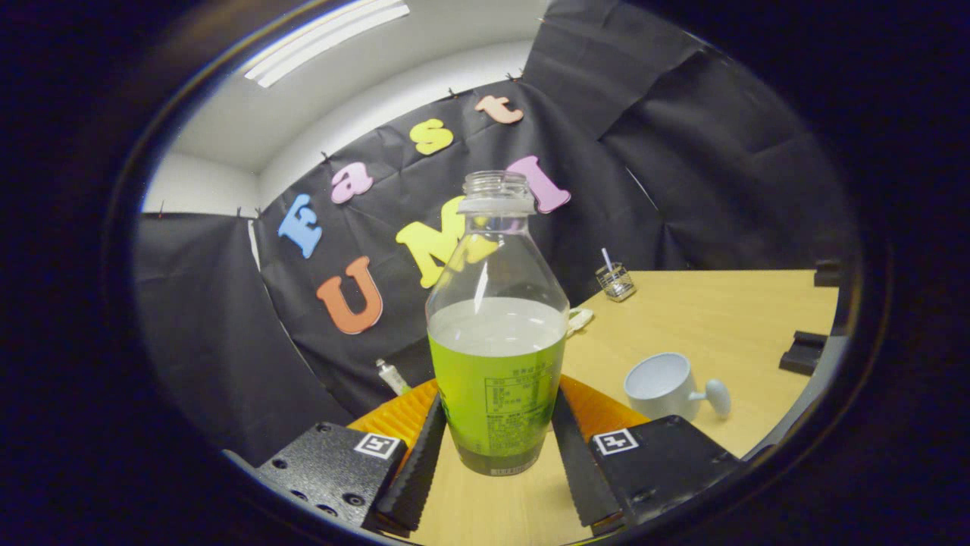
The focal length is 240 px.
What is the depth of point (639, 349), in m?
0.378
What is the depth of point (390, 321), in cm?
88.6
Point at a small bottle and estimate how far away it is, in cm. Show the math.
Position in the image: (496, 308)
Opposite edges: (428, 323), (566, 323)
Apparent span = 566 - 428 = 138 px
Real span ~ 5.7 cm
Depth = focal length * real span / apparent span = 240 * 5.7 / 138 = 9.9 cm
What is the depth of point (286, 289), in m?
0.851
